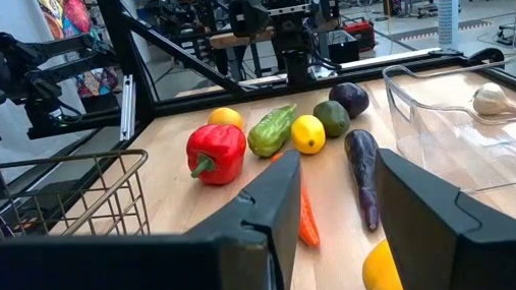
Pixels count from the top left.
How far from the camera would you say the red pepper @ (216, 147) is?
41.6 cm
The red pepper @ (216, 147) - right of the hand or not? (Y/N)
N
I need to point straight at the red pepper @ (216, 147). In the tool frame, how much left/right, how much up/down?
11.9 cm left, then 13.0 cm down
